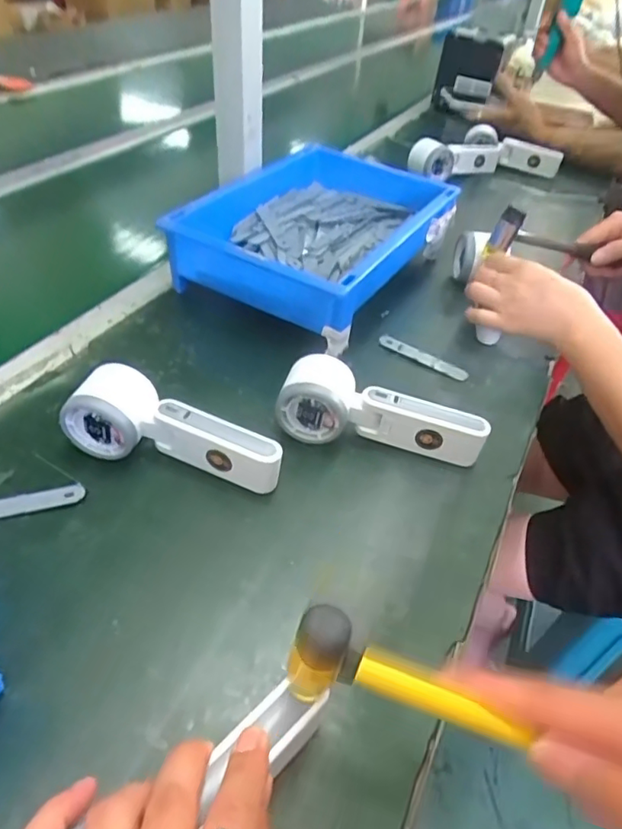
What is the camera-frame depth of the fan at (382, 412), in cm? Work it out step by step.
Edges: (283, 383), (475, 462)
Physical size parallel to the image plane ~ 17.4 cm
Size in the image = sqrt((475 - 283)**2 + (462 - 383)**2) = 208 px
Focal length ~ 570 px
Depth = focal length * physical size / size in the image = 570 * 17.4 / 208 = 47.7 cm
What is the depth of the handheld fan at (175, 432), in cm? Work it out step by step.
Edges: (73, 393), (271, 491)
Physical size parallel to the image plane ~ 17.1 cm
Size in the image = sqrt((271 - 73)**2 + (491 - 393)**2) = 221 px
Depth = focal length * physical size / size in the image = 570 * 17.1 / 221 = 44.1 cm
